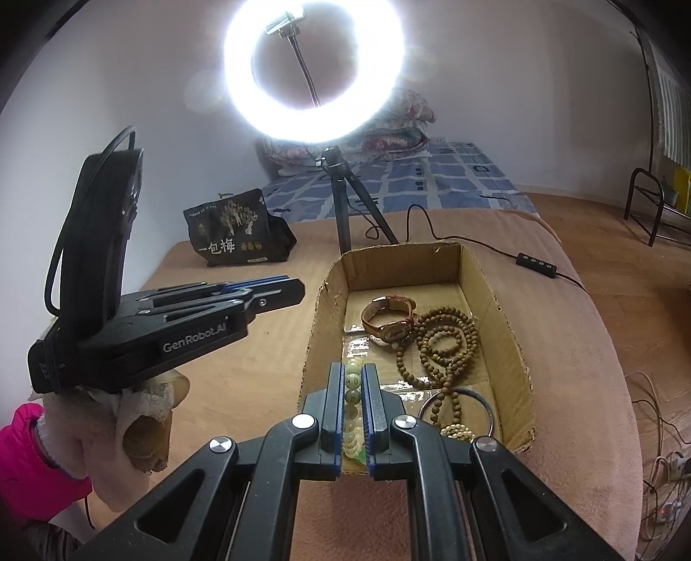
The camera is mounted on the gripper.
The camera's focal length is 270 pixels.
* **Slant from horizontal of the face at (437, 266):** 84 deg
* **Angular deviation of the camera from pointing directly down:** 55 deg
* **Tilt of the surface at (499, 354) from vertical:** 9 deg
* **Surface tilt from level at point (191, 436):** 0 deg
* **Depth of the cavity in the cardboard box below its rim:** 58 mm
